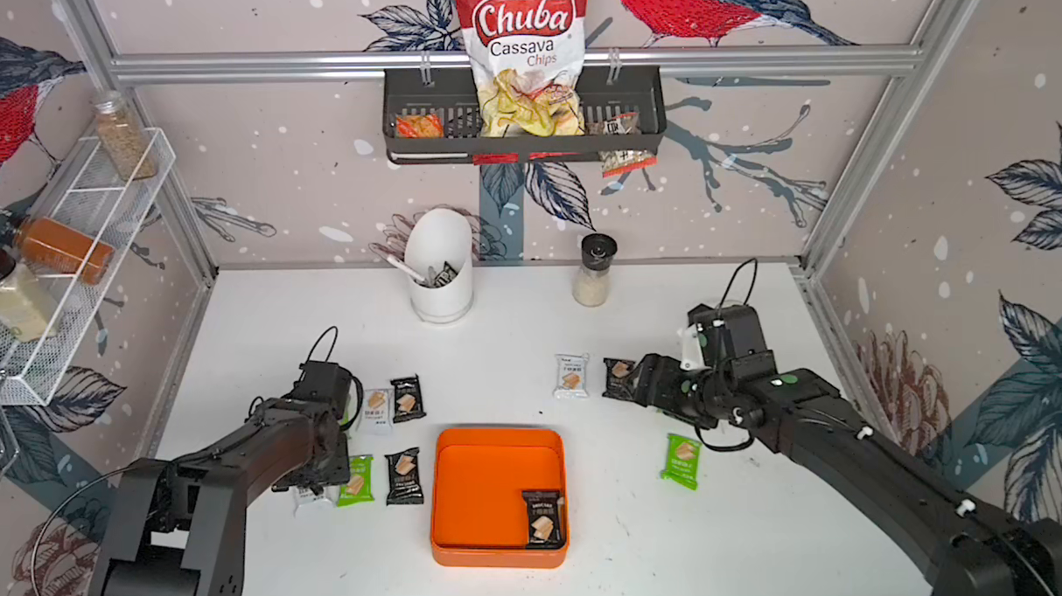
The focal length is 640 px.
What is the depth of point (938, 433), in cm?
95.1
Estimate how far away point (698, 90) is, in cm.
103.0
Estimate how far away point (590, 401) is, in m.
1.03
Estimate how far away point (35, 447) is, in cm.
82.1
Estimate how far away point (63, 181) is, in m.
0.84
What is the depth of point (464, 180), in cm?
114.9
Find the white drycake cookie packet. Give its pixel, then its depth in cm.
(573, 368), 105.5 cm
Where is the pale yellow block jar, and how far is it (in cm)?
(7, 287), 65.7 cm
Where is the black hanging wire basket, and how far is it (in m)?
(429, 114), 0.923 m
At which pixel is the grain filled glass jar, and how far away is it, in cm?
(134, 159), 86.3 cm
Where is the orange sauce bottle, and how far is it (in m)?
(50, 242), 0.737 m
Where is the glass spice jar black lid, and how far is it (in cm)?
(592, 284), 113.4 cm
